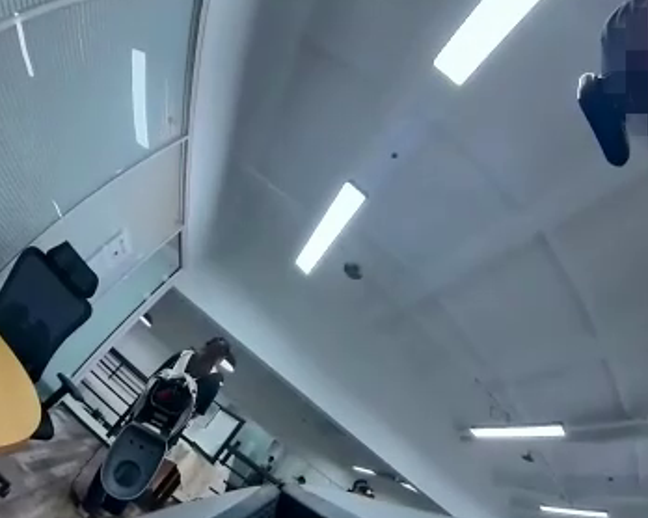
Which is closer: point (345, 107), point (425, 284)?
Point (345, 107)
please estimate depth for point (330, 252)
Round it.
3.8 meters
Please tell me the depth of point (414, 416) as seen from the camera. Round it.
4.0 meters
